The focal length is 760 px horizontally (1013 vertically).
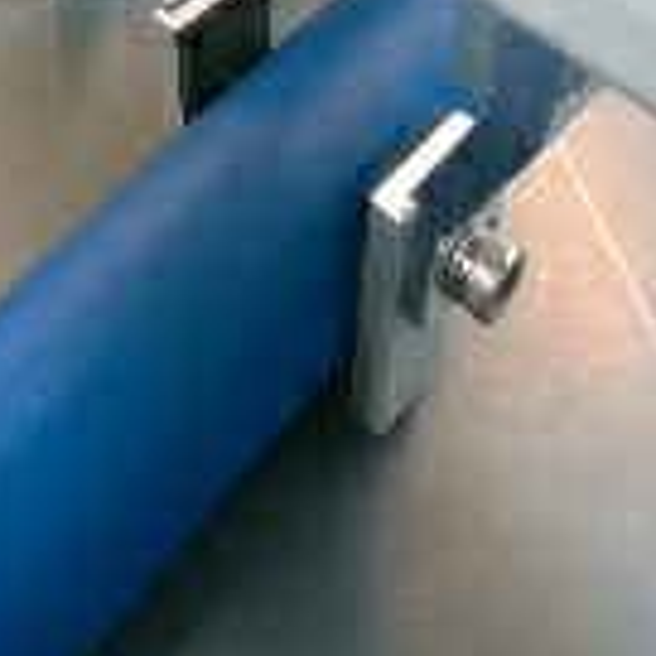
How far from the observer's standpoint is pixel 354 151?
0.448 feet

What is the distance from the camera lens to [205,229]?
0.122m

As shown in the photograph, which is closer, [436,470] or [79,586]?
[79,586]

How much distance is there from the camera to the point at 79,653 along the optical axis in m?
0.112

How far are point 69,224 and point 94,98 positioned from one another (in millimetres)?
33

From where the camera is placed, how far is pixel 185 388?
0.380 feet

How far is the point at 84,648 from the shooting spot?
113mm

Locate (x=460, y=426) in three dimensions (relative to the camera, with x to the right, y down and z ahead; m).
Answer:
(0.025, 0.015, 0.148)

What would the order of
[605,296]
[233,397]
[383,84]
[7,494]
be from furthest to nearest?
[605,296] > [383,84] > [233,397] > [7,494]

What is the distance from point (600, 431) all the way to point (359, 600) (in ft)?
0.180

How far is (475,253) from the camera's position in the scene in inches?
5.01

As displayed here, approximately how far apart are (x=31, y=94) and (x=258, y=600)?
118 millimetres

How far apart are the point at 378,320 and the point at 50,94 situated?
10.5 centimetres

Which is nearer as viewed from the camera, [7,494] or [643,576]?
[7,494]

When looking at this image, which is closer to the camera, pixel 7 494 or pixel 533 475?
pixel 7 494

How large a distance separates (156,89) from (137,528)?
0.343ft

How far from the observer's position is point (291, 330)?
12.9cm

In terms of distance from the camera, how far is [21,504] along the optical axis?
101mm

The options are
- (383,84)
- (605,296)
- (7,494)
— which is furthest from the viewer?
(605,296)

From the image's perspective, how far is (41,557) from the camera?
102 millimetres

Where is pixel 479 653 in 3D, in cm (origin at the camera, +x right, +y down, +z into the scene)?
(2.6, 4.1, 12.6)

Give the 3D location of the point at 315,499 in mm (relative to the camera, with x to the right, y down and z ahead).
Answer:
(-2, 24, 138)

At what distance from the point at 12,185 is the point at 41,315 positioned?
72mm
